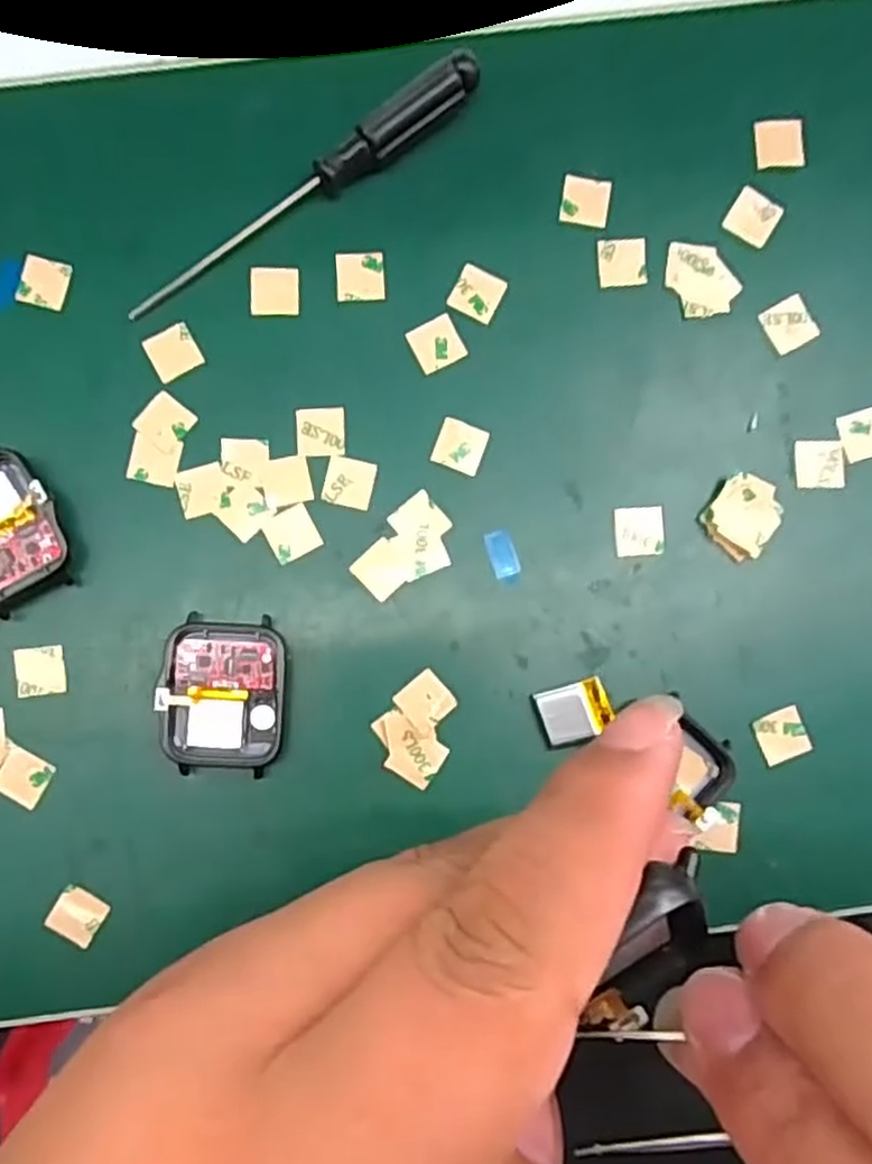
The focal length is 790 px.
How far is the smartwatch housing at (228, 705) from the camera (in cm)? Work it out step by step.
Edge pixels: (188, 615), (187, 775)
Real size across the line of sight ≈ 5.0 cm
Apparent size = √((188 - 187)² + (775 - 615)²) = 160 px
Distance = focal length × real size / apparent size = 790 × 5.0 / 160 = 24.7 cm
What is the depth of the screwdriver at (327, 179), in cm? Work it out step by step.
Edge pixels: (133, 321), (477, 57)
Real size across the line of sight ≈ 13.7 cm
Apparent size = √((477 - 133)² + (321 - 57)²) = 434 px
Distance = focal length × real size / apparent size = 790 × 13.7 / 434 = 24.9 cm
